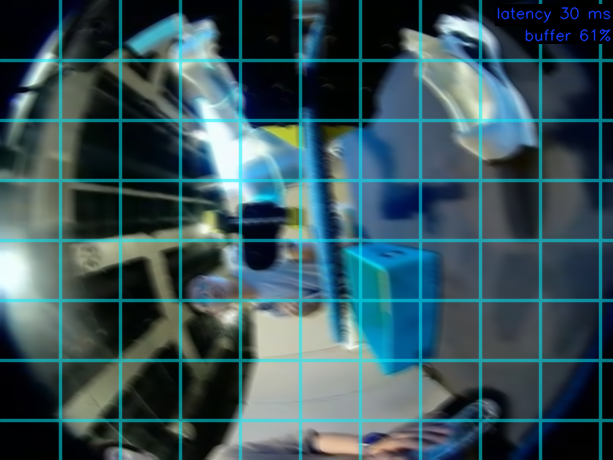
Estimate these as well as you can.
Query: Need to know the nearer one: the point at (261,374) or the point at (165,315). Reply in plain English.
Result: The point at (261,374) is nearer the lens.
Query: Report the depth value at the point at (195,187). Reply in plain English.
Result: 4.94 meters.
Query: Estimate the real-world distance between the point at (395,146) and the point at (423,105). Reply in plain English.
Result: Around 0.17 meters.
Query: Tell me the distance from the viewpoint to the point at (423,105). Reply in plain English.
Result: 0.31 meters from the camera.
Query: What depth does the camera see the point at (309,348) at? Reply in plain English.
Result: The camera is 2.19 meters from the point at (309,348).
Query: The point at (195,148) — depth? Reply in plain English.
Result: Around 5.00 meters.
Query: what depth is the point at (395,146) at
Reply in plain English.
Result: I'd say 0.48 meters.
